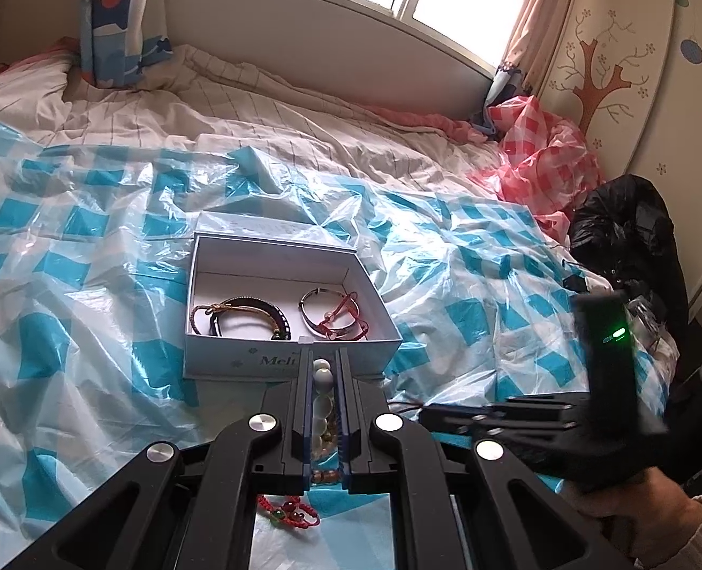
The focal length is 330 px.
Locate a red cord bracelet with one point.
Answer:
(288, 507)

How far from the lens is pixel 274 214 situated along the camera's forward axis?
0.472 meters

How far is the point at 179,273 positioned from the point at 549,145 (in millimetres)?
1272

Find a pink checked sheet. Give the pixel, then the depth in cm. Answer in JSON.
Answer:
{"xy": [534, 152], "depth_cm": 103.0}

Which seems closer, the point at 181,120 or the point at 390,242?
the point at 390,242

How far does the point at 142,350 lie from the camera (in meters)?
0.216

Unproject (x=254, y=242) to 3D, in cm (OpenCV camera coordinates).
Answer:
(-9.9, -4.3, 32.7)

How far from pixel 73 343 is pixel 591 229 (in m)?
1.132

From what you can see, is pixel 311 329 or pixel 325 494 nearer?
pixel 325 494

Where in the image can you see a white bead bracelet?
(321, 408)

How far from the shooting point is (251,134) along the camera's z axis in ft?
2.021

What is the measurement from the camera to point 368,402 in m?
0.090

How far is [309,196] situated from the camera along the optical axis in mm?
529

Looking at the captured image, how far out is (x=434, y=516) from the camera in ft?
0.167

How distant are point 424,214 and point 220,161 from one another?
39.9 cm

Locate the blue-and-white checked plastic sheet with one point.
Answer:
[25,301]

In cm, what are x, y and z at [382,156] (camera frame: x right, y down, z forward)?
(8.2, -32.0, 78.5)

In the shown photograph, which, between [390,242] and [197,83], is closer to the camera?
[390,242]

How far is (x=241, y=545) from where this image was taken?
46 mm

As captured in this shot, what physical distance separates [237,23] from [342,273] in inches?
34.98

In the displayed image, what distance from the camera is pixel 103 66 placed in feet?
1.598
